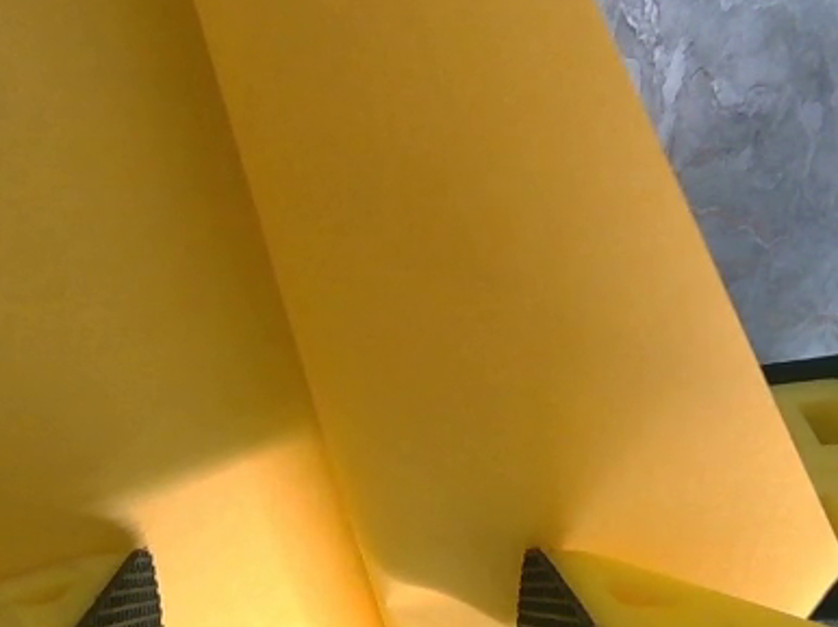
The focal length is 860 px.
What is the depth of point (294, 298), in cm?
8.5
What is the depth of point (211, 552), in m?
0.09
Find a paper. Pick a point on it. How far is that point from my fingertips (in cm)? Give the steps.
Where the fingertips would meet: pixel (335, 597), depth ~ 9.3 cm
Paper: pixel (272, 189), depth ~ 8.0 cm
Ahead = object depth - fingertip depth = 8.0 - 9.3 = -1.3 cm
Right of the fingertips ~ -0.6 cm
Down from the fingertips ~ -4.3 cm
Distance = sqrt(ahead**2 + right**2 + down**2) = sqrt((-1.3)**2 + (-0.6)**2 + (-4.3)**2) = 4.5 cm
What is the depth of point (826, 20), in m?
0.16
